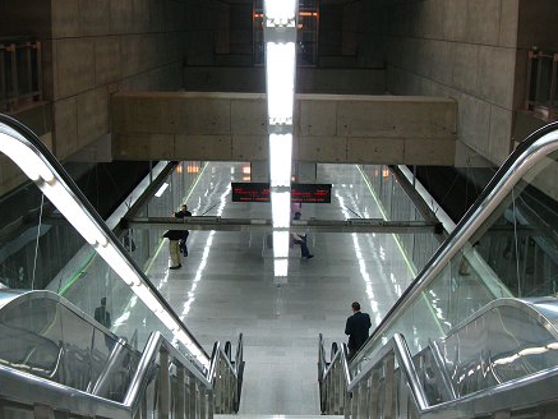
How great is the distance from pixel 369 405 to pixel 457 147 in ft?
26.1

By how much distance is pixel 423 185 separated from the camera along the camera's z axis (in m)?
16.2

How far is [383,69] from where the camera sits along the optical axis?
20.4 m

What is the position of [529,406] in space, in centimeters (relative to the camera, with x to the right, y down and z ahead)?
(75, 59, 236)

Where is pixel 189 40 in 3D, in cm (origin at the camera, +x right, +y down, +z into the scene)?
(-243, -460, 2110)

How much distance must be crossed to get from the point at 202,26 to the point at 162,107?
449 inches

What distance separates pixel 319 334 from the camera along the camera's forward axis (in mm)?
12528

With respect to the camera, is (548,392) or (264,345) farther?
(264,345)

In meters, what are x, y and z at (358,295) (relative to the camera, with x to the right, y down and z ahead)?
(1.55, 1.69, 15.32)

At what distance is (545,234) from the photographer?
12.9 ft

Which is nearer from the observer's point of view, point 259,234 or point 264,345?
point 264,345

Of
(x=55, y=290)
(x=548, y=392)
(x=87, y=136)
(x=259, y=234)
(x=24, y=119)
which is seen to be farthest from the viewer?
(x=259, y=234)

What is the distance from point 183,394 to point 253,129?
8021 millimetres

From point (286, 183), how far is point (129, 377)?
6.12 metres

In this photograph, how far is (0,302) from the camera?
2597 millimetres

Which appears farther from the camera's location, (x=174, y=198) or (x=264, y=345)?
(x=174, y=198)

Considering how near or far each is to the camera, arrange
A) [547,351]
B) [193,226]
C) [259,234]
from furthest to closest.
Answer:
[259,234]
[193,226]
[547,351]

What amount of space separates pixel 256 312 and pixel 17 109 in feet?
22.1

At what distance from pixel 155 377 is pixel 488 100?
7.77 m

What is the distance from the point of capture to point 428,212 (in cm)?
1380

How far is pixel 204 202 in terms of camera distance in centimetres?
2318

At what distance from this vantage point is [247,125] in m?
13.1

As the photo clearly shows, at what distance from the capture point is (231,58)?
2468 cm
